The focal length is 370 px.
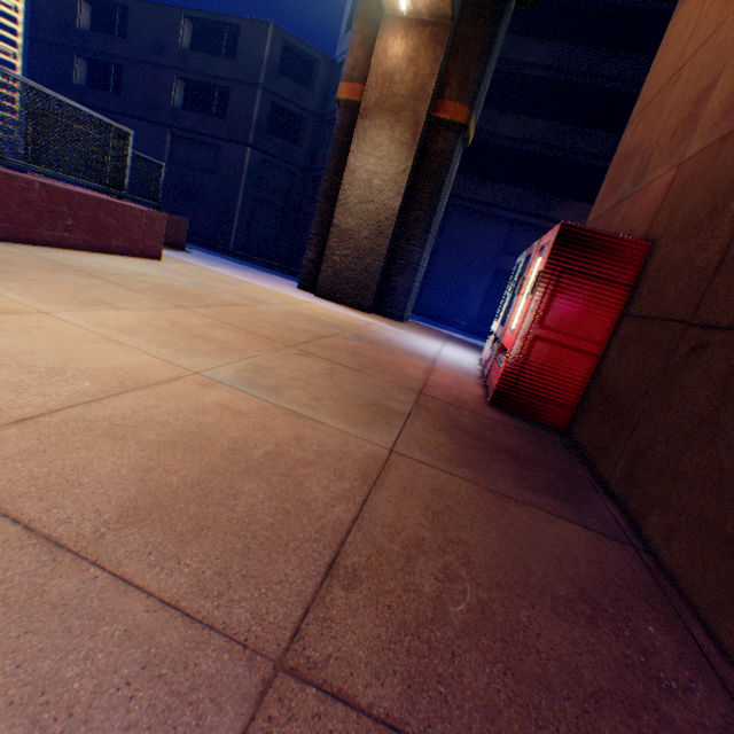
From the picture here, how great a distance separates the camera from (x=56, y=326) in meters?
2.78

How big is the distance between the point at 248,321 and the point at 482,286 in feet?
54.6

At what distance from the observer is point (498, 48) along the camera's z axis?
8.38m

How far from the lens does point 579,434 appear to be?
11.8ft

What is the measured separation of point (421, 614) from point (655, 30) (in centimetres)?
2439

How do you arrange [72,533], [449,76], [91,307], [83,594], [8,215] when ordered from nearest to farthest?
[83,594]
[72,533]
[91,307]
[8,215]
[449,76]

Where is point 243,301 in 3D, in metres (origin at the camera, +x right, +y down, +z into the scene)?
(-2.01, -1.07, 5.97)

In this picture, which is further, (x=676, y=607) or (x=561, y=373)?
(x=561, y=373)

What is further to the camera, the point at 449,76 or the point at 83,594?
the point at 449,76

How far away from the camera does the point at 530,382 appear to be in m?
4.02

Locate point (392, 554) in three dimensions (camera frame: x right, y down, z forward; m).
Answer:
(0.11, 0.77, 1.51)

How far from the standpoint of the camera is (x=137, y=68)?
71.2 feet

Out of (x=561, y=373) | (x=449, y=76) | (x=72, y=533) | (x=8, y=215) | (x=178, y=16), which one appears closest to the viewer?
(x=72, y=533)

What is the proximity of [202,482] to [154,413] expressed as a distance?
659mm

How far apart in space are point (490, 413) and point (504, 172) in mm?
18447

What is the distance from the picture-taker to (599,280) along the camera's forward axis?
3.67 metres

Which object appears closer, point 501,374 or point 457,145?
point 501,374

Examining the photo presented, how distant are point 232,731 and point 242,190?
80.0 feet

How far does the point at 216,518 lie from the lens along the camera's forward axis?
1.42 metres

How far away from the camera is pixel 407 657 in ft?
3.65

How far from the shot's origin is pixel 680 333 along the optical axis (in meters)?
2.55

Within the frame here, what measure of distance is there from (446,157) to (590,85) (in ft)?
44.4

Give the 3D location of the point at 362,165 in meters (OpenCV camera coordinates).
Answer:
(-0.09, -4.65, 8.48)
